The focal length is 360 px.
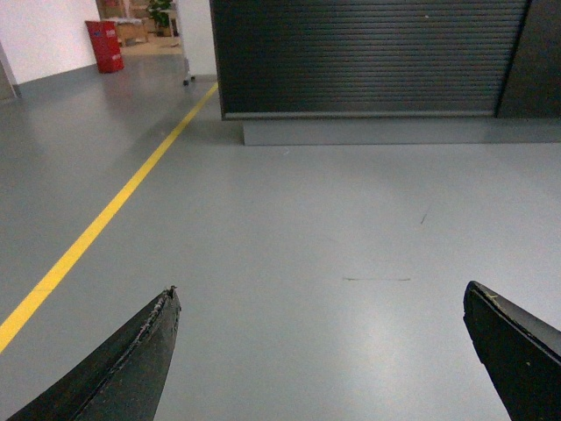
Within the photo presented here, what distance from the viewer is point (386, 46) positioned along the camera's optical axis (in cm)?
156.5

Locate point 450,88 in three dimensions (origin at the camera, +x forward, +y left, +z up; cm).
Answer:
(165.2, -76.3, 61.3)

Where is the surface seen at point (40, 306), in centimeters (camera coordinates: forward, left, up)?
(87.8, 61.8, -22.2)

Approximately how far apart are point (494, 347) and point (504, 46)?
189.9 centimetres

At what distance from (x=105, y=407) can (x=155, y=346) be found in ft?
0.06

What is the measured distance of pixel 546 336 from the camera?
74 mm

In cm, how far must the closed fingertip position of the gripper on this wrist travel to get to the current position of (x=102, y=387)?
5.6

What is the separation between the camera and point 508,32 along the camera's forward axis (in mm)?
1522

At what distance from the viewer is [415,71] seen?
161.8 cm

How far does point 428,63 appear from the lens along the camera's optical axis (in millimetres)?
1600

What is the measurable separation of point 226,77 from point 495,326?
1.73 metres

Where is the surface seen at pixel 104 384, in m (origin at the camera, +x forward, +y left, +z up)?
(0.068, 0.035, -0.032)

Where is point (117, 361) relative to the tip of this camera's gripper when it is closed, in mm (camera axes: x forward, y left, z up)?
(-28, 44, -7)

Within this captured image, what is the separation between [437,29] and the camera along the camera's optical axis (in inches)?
60.13

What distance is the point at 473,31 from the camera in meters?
1.52

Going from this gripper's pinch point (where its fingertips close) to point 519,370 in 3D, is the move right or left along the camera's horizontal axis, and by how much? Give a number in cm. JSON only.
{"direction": "right", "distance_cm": 4.3}

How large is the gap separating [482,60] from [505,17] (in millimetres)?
178

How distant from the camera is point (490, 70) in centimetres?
160.7

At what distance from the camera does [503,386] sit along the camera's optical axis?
3.29 inches

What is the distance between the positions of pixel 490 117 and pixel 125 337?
199.8 centimetres

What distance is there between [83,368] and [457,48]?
1868mm
